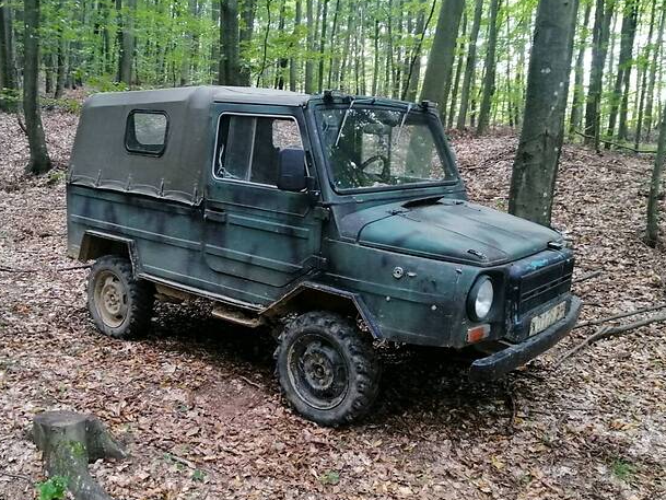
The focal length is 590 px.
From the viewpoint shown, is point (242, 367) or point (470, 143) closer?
point (242, 367)

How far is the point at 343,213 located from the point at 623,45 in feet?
44.9

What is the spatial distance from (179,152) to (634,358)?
15.7 ft

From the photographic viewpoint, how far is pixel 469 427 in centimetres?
460

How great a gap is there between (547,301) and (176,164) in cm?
334

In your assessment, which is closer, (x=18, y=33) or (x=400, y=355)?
(x=400, y=355)

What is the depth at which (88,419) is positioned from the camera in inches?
151

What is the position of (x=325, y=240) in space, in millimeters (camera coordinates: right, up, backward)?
(-61, 75, -4408)

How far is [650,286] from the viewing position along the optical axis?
24.4 feet

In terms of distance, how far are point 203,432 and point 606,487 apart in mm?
2798

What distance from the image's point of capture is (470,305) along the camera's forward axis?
385cm

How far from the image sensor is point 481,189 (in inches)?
431

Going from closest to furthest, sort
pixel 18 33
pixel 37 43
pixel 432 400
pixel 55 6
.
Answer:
pixel 432 400 < pixel 37 43 < pixel 55 6 < pixel 18 33

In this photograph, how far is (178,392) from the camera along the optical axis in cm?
490

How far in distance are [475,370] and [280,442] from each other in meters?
1.51

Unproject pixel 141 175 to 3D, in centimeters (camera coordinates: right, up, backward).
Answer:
(-184, 72, -556)

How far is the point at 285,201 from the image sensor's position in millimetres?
4577

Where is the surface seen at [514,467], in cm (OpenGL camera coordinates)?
(126, -151, -417)

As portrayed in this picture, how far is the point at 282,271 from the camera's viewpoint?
15.3ft

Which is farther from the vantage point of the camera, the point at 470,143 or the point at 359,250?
the point at 470,143

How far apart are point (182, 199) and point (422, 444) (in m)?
2.87

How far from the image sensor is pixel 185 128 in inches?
206

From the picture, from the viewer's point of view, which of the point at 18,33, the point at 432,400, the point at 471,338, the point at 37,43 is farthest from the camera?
the point at 18,33
